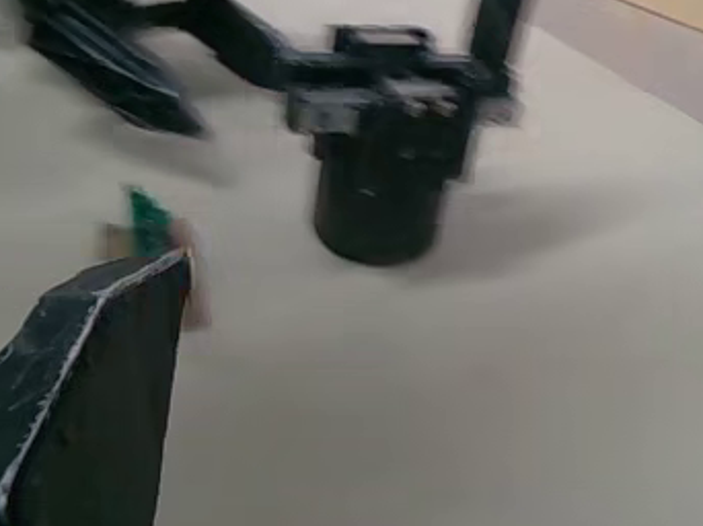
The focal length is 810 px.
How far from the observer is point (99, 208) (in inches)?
10.89

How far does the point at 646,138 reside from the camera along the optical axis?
364 mm

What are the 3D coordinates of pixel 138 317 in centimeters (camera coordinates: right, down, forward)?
(-2.2, 0.6, 8.8)

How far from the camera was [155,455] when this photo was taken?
9.3 centimetres

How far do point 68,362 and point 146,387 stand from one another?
0.066 ft

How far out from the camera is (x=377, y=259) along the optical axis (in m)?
0.268

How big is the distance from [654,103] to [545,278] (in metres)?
0.174

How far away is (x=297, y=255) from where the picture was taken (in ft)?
0.885

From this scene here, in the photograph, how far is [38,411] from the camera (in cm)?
6.7

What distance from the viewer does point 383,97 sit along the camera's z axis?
0.235 m

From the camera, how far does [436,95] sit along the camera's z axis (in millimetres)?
233

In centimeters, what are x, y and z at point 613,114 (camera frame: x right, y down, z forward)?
(12.9, -7.2, 38.2)

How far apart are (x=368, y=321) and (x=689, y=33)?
352 mm

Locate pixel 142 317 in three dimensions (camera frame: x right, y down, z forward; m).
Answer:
(-0.022, 0.006, 0.089)

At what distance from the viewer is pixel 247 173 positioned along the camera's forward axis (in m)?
0.302

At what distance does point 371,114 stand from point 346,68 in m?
0.022

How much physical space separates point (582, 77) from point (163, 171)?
0.754 feet
